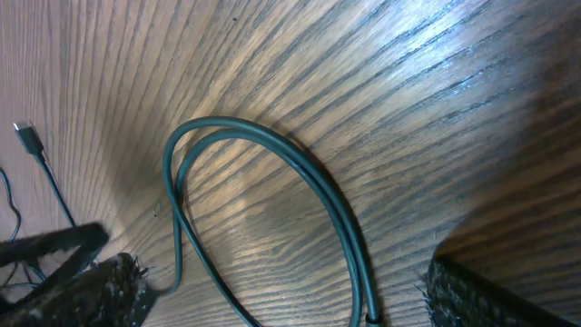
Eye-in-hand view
- distance from camera to the spot at <126, 104> in centimetres?
= 16.7
- Depth reading at the spot at <112, 242> in centimetres?
= 26.6
- between the spot at <212, 172> and the spot at <432, 138> which is further from camera
= spot at <212, 172>
- how far away is the spot at <99, 117> from the camera in this shot
Report lengths in centimetres.
= 19.1
- Let me know the depth of the spot at <480, 219>. Report lengths in centimetres.
= 8.3
- The spot at <556, 216> — depth in centimetres?
= 7.3
